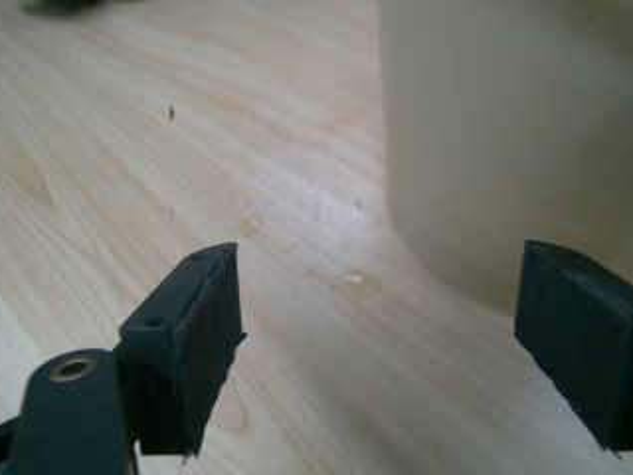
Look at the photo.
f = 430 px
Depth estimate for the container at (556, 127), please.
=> About 99 millimeters.
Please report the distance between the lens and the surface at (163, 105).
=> About 255 millimeters.
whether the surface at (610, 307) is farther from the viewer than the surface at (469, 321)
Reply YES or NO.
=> NO.
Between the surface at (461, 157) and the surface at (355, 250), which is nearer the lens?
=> The surface at (461, 157).
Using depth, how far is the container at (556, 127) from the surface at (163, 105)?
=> About 220 millimeters.
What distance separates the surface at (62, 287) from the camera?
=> About 193 millimeters.
